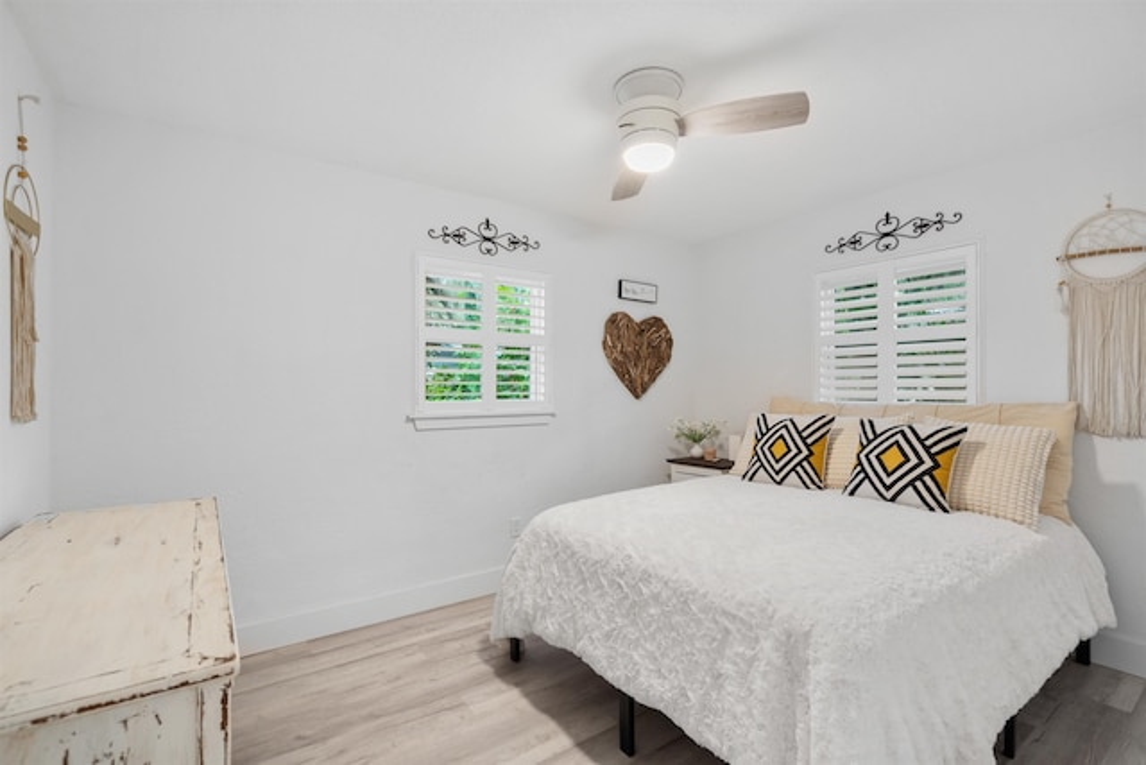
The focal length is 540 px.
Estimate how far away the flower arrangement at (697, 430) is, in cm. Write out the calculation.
Endpoints: (673, 430), (721, 433)
True size ~ 36.2 cm
Size in pixels = sqrt((721 - 673)**2 + (433 - 430)**2) = 48 px
Depth = focal length * true size / size in pixels = 540 * 36.2 / 48 = 407.2 cm
